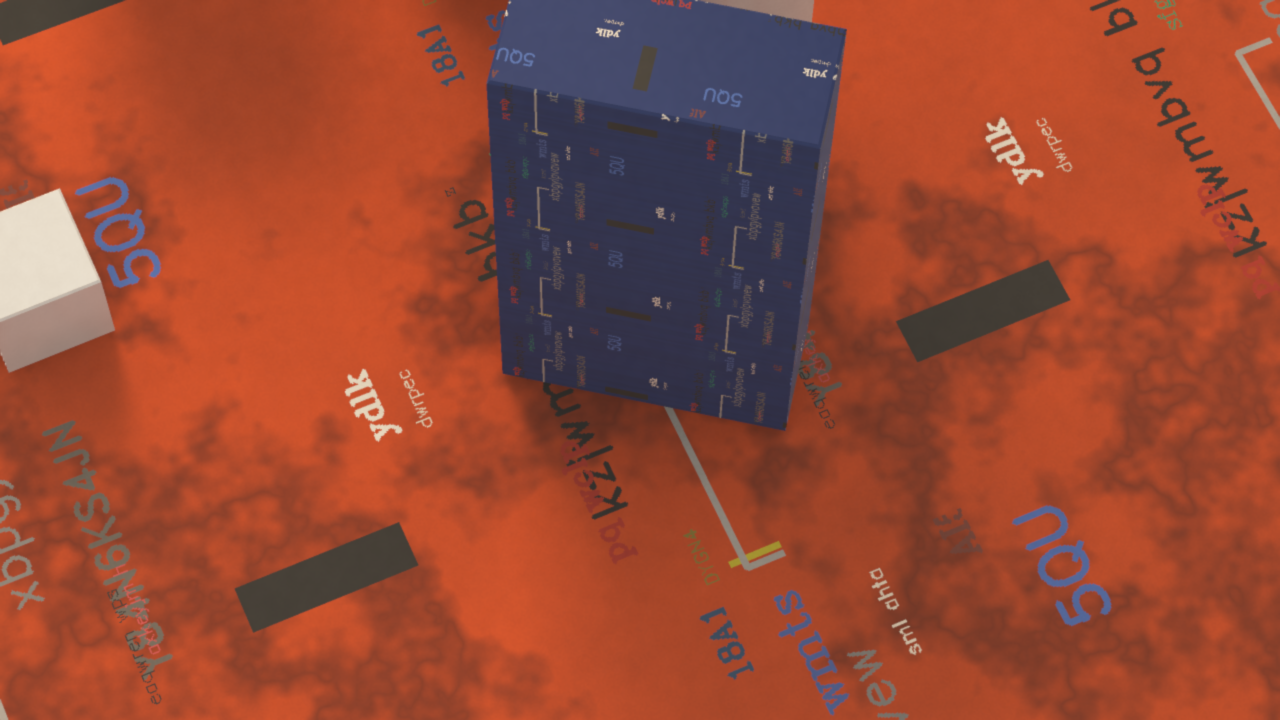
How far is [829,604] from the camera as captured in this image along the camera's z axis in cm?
106.1

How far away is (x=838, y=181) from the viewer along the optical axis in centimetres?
112.3

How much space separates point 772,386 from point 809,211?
0.117 m

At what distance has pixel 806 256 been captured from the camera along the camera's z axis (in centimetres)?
97.5

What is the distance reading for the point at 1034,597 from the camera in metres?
1.063

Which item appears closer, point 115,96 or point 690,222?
point 690,222

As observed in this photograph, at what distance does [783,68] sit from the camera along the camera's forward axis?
0.928 metres

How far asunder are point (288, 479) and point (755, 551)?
0.146m

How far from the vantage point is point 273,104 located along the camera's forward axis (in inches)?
44.59

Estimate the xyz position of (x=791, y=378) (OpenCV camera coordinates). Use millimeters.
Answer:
(46, 6, 1049)

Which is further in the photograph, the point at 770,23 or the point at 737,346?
the point at 737,346

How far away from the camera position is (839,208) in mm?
1119

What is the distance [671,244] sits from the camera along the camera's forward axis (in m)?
0.986

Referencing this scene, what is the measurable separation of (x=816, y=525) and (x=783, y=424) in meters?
0.034

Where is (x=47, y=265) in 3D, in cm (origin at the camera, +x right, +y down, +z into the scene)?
(-18.2, -2.9, 106.7)

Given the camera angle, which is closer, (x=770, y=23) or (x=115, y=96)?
(x=770, y=23)

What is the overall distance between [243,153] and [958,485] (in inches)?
10.05
